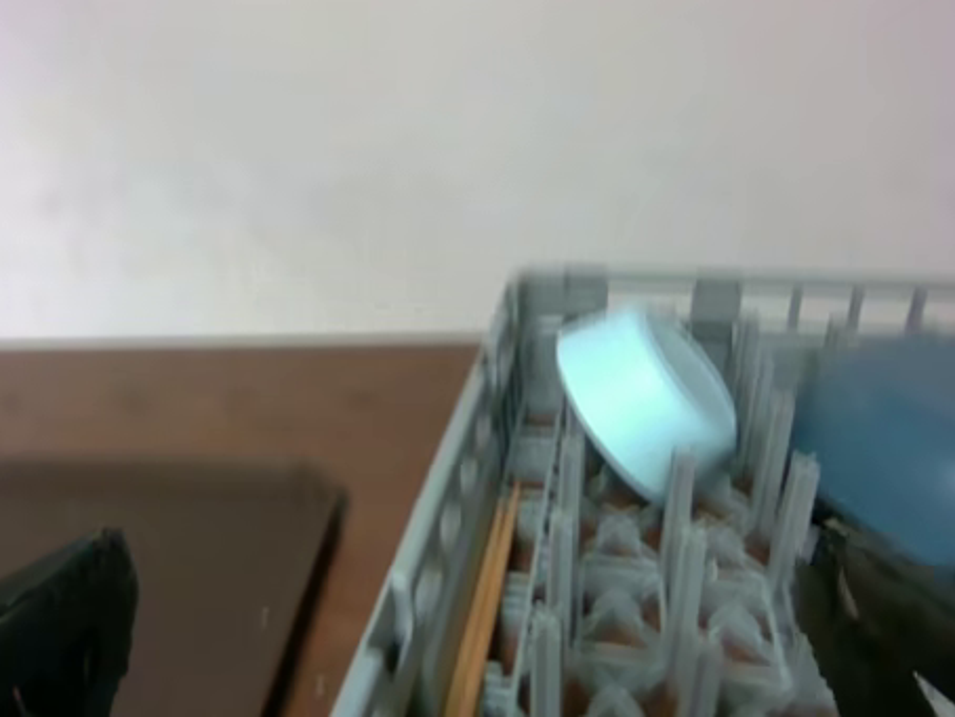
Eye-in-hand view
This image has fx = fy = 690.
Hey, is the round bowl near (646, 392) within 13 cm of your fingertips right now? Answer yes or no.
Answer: No.
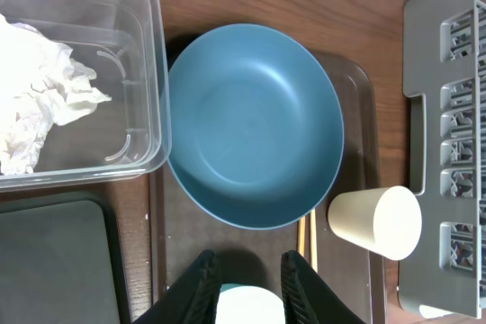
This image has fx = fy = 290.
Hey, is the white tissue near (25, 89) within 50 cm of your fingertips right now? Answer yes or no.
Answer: Yes.
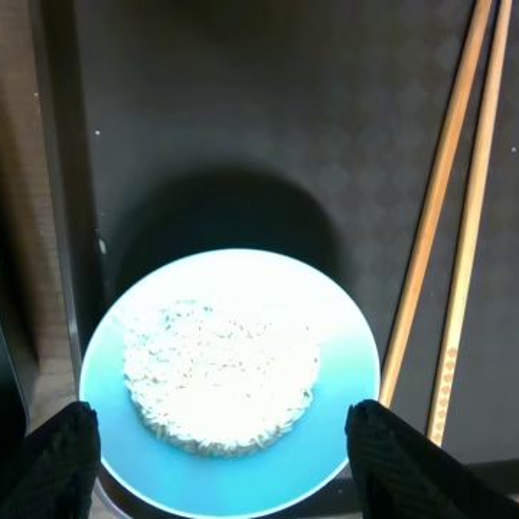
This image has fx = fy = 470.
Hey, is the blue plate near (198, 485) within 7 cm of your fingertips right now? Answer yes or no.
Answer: No.
